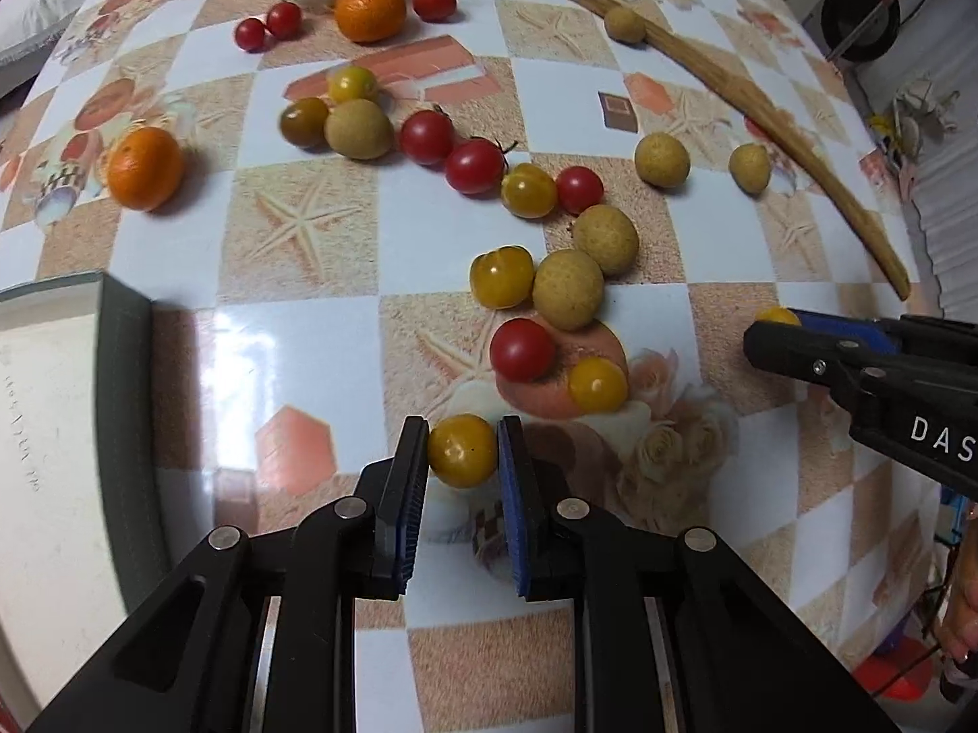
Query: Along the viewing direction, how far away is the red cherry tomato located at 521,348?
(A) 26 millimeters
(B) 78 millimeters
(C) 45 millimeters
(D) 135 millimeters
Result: (D)
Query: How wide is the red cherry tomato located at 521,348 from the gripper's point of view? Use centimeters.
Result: 2.4 centimeters
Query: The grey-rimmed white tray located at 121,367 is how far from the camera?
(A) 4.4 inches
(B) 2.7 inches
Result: (A)
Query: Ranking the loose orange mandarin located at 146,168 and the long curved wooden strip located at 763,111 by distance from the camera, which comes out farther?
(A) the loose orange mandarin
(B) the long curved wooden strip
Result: (B)
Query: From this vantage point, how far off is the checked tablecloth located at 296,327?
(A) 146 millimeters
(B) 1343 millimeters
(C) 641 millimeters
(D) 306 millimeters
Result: (A)
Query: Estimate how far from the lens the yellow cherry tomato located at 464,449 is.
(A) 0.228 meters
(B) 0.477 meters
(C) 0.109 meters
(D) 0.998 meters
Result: (C)
